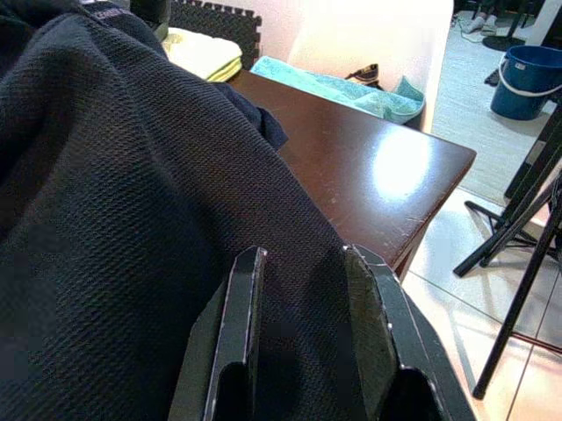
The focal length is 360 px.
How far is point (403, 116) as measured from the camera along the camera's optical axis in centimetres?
56.9

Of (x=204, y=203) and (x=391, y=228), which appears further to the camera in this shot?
(x=391, y=228)

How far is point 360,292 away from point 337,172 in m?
0.23

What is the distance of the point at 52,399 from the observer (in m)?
0.07

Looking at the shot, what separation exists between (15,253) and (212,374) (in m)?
0.06

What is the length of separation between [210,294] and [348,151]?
10.35 inches

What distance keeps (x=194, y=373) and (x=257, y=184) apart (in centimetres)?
6.5

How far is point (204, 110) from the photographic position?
0.12 m

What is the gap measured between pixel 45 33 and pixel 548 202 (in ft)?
3.54

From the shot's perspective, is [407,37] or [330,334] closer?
[330,334]

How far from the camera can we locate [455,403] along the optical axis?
62 millimetres

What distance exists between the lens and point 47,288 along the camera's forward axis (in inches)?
3.08

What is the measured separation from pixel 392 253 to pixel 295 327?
17.0 centimetres

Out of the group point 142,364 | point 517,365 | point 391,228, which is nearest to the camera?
point 142,364

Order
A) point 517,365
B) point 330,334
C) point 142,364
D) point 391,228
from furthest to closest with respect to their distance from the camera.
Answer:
point 517,365, point 391,228, point 330,334, point 142,364

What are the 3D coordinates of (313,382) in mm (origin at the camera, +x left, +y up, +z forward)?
(-7, -48, 99)

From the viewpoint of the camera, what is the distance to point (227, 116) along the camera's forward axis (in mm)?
118

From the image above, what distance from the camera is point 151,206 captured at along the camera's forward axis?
0.09 meters

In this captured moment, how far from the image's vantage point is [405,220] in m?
0.28

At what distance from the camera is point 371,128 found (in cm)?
37.2

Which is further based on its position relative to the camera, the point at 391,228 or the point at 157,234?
the point at 391,228

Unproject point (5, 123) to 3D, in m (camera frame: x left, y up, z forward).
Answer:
(0.074, 0.022, 0.094)

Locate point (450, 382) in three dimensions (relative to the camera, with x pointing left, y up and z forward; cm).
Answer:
(-2.9, -3.1, 6.4)
